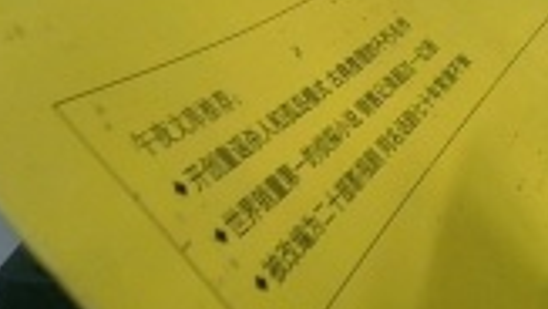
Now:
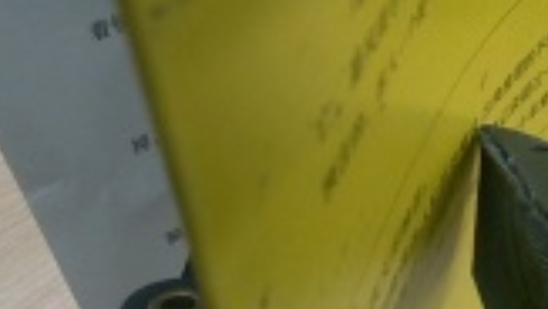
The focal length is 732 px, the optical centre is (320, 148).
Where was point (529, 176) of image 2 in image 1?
on the gripper
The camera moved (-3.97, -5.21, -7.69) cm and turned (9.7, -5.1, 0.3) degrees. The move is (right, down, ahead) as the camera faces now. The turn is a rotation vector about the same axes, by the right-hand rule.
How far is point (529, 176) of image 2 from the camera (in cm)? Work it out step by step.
Same point in image 1: it moves with the camera, so can't triangulate
Depth ≈ 8.8 cm
